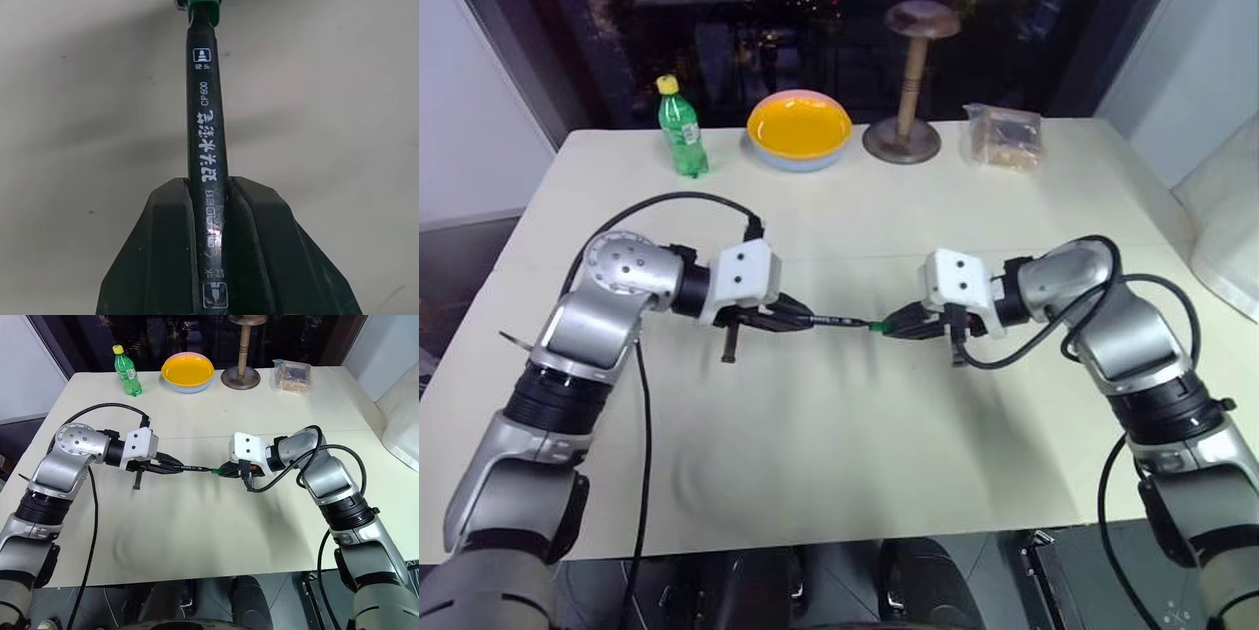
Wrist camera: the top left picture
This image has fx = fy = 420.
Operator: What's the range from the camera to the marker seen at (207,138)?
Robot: 9.9 centimeters
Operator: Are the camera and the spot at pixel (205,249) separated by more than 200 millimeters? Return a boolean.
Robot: False
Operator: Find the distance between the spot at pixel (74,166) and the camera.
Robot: 22.7 centimeters
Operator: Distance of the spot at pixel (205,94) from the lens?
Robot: 10.5 centimeters
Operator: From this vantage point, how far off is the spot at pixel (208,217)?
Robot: 8.7 centimeters
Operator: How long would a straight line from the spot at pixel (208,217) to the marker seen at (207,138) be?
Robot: 2.1 centimeters
